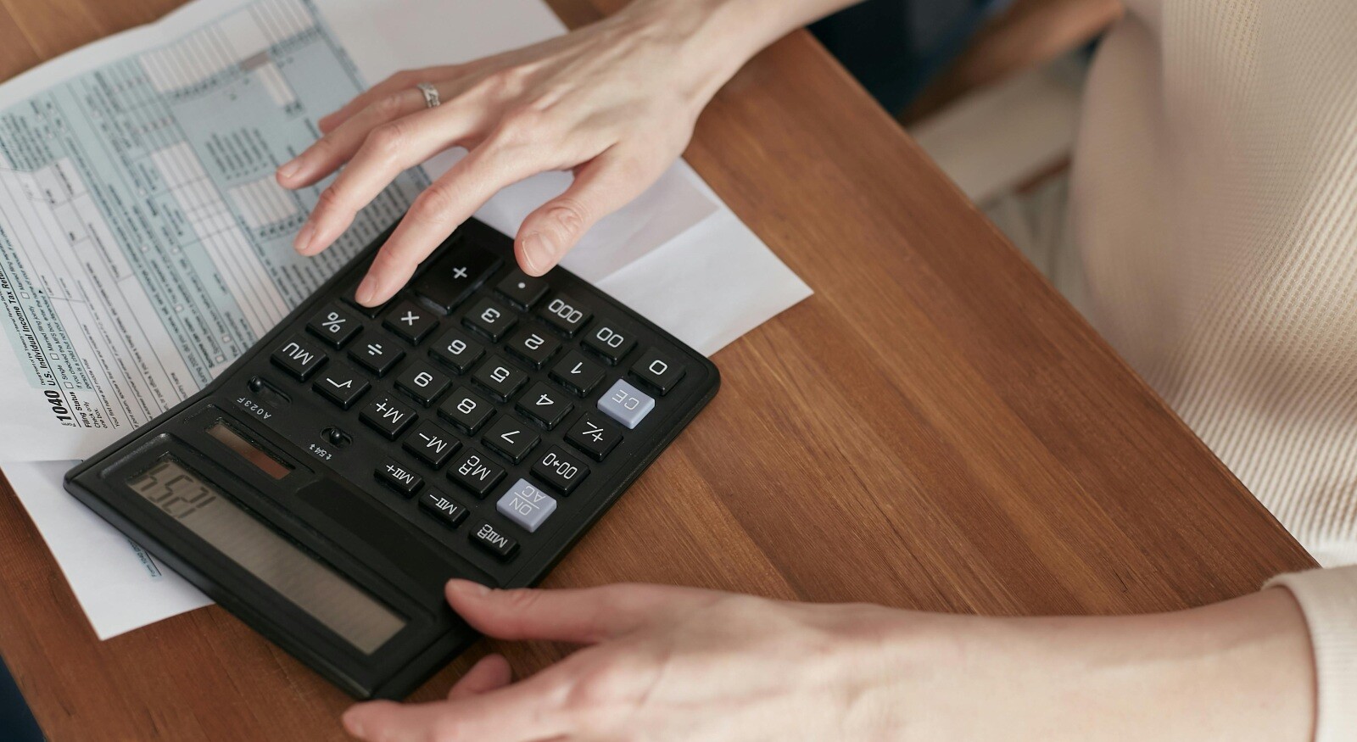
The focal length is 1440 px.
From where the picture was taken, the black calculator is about 0.598 m away.
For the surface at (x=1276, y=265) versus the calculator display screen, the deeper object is the surface at (x=1276, y=265).
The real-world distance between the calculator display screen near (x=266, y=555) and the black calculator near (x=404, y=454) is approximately 0.069 m.
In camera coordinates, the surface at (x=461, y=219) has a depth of 0.653 m.
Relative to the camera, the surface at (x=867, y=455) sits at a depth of 0.630 m.
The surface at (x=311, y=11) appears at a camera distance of 0.784 m.
